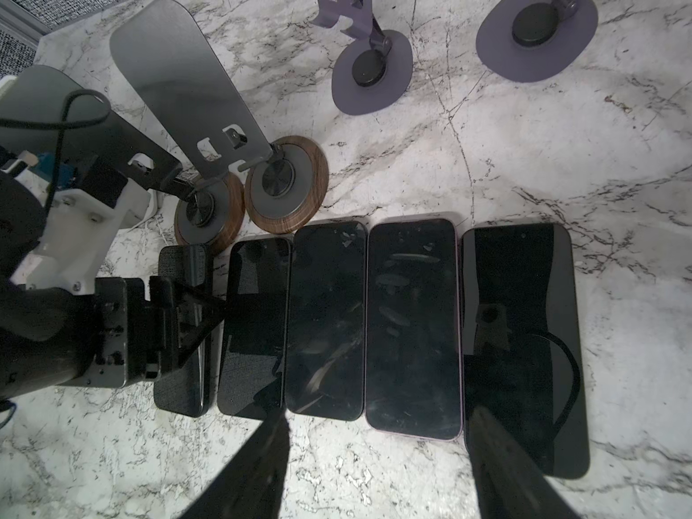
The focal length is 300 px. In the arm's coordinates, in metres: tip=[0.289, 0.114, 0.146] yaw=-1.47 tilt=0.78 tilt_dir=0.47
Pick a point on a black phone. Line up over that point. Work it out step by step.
Black phone: at (260, 262)
Where the gripper would land: (432, 378)
Error right in the image ≈ -0.156 m
Error up in the image ≈ 0.089 m
Image right, in the arm's axes = (cos(yaw), sin(yaw)) = (cos(-1.47), sin(-1.47)) = (0.101, -0.995)
Image up, in the arm's axes = (-sin(yaw), cos(yaw)) = (0.995, 0.101)
Move = error right × image right + error up × image up = -0.156 × (0.101, -0.995) + 0.089 × (0.995, 0.101) = (0.073, 0.164) m
Target = tip + move = (0.289, 0.114) + (0.073, 0.164) = (0.362, 0.278) m
Length of the move = √(0.073² + 0.164²) = 0.180 m
Lined up already (within 0.02 m)? 0.180 ≥ 0.02, so no
